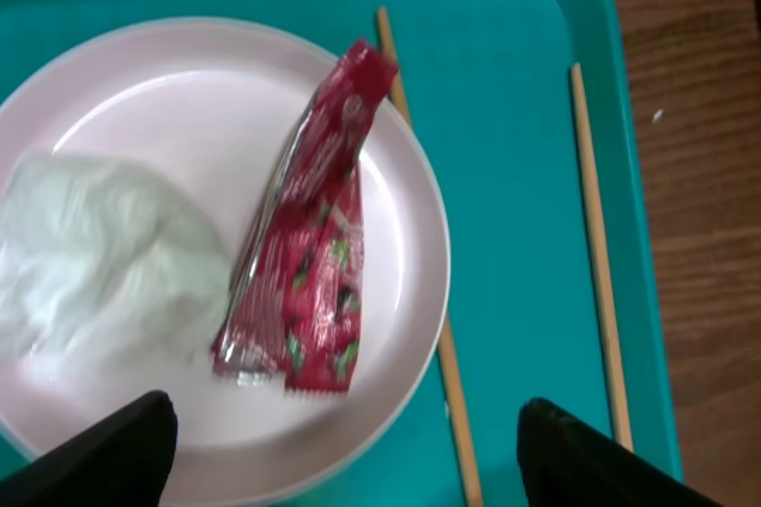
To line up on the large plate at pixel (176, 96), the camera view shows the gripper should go up.
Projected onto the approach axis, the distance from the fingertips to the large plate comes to 0.12m.
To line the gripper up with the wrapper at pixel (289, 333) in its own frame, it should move 0.02m left and 0.03m down.
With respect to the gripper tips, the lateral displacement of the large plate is 0.07m left.
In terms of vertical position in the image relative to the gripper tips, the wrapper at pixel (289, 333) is further up.
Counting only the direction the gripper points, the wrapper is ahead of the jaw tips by 0.08m.
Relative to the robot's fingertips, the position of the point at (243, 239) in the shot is higher.
